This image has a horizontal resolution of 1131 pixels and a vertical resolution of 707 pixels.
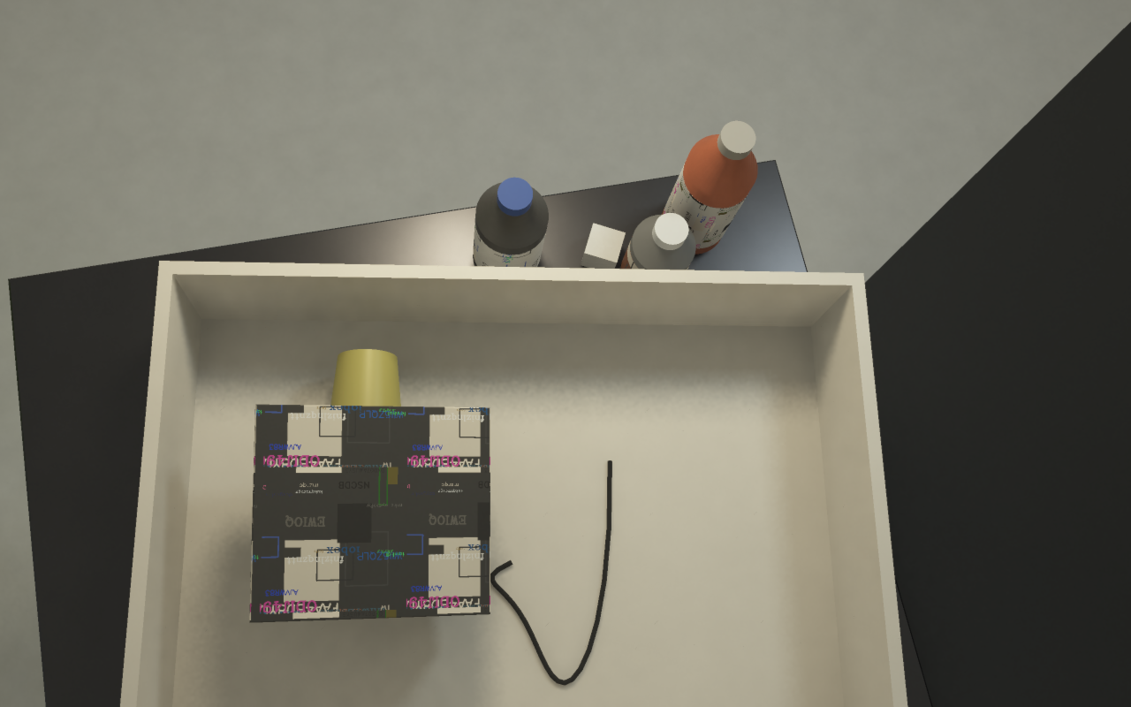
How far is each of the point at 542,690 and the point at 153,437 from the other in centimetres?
38.8

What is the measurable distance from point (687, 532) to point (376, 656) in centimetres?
29.6

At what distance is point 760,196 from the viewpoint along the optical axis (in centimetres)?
114.4

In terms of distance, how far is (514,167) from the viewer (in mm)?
1956

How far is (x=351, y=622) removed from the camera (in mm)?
982

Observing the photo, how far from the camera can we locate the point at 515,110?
6.522 ft

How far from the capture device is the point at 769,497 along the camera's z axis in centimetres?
105.2

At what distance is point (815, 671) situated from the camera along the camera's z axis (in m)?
1.010

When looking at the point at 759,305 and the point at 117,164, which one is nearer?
the point at 759,305

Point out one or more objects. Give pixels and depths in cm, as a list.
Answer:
- bottle (510, 225): 97.6 cm
- box (370, 513): 89.3 cm

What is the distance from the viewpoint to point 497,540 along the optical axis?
1.015 meters

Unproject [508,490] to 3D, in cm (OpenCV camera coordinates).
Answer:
(-5.2, 12.4, 102.9)

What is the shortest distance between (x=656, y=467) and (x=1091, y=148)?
0.549 meters

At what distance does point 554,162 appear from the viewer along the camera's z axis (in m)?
1.967

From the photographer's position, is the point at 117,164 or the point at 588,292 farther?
the point at 117,164

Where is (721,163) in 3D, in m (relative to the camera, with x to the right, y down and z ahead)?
(0.133, -0.162, 0.970)

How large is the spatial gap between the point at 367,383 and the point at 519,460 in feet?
0.526

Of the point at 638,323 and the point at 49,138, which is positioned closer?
the point at 638,323
